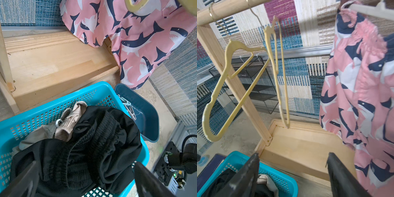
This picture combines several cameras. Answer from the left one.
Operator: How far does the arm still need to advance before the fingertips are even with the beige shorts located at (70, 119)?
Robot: 15.0cm
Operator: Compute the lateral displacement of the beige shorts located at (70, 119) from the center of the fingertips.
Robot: left: 4.2cm
